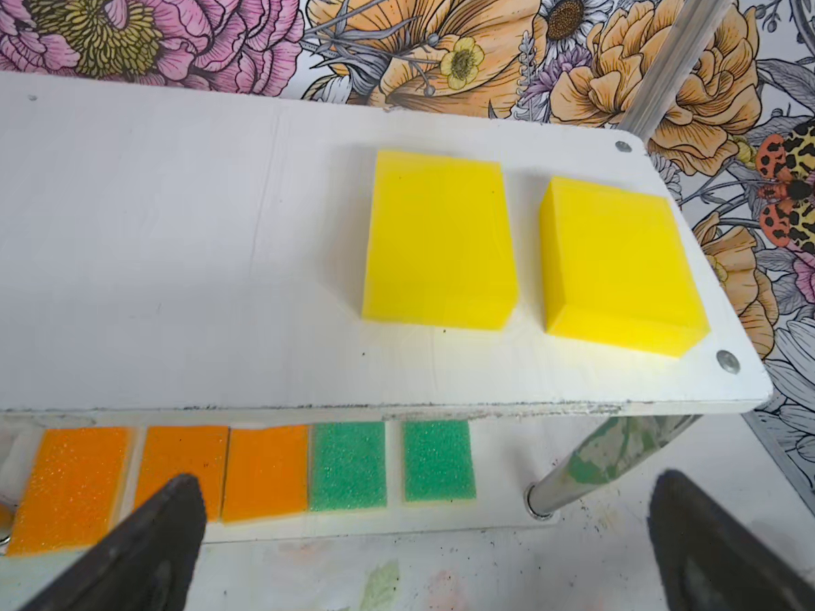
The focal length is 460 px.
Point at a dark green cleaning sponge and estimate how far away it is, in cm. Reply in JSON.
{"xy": [439, 451], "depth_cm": 44.3}
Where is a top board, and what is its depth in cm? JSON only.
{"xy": [61, 244], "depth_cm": 21.7}
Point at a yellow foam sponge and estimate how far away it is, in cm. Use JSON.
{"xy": [616, 275], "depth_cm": 22.5}
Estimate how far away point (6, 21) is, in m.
0.388
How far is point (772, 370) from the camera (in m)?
0.646
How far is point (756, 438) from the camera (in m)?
0.602
